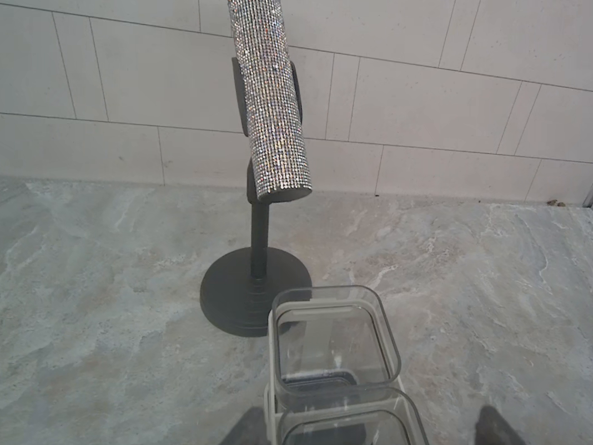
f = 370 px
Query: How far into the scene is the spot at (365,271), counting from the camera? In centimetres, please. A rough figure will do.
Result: 44 cm.
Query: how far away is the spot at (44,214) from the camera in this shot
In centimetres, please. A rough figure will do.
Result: 50 cm.
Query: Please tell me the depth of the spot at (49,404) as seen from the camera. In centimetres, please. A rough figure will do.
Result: 32 cm.
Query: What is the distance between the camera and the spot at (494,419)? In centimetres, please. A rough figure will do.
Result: 8 cm.
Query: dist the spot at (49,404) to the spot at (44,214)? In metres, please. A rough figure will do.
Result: 0.24 m.
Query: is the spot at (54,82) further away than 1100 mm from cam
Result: No.
